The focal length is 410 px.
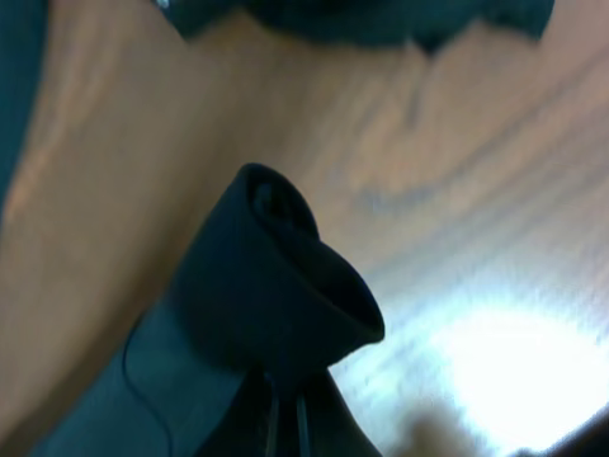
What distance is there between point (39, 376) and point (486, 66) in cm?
39.4

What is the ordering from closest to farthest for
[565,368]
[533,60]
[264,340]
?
[264,340], [533,60], [565,368]

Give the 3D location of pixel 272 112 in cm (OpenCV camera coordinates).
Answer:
(-2.0, -7.3, 25.6)

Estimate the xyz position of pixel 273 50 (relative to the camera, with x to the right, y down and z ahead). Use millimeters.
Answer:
(-19, -109, 250)

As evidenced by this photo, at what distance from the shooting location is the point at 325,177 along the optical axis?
0.843 feet

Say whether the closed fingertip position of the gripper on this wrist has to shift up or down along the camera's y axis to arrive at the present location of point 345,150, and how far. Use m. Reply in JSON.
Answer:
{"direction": "up", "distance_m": 0.082}

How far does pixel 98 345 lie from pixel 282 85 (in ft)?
0.78

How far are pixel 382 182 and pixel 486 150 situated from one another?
2.37 inches

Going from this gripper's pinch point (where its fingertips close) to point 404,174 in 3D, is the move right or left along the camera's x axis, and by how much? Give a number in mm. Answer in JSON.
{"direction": "right", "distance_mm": 63}

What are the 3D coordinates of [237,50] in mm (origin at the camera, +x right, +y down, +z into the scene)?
(-42, -111, 254)

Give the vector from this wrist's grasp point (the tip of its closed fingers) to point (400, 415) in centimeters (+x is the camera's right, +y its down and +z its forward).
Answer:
(6.7, 8.9, 17.9)

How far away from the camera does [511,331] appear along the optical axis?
0.25m

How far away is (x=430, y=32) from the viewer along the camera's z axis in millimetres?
219

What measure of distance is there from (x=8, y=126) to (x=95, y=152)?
77 mm

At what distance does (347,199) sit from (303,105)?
6.3 cm

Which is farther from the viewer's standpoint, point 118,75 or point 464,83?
point 118,75

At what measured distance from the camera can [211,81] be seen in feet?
0.85

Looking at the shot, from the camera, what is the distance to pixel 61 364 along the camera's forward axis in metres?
0.32

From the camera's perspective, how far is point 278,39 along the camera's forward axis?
248 mm

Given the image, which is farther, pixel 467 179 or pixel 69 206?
pixel 69 206

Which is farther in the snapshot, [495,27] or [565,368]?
[565,368]

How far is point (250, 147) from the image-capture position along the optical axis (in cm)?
26.3

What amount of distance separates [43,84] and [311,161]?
202 millimetres

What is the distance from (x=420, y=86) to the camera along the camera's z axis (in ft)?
0.78

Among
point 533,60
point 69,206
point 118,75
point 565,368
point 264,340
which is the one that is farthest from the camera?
point 69,206

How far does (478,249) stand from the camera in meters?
0.25

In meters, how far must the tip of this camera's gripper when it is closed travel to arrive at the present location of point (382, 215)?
0.17
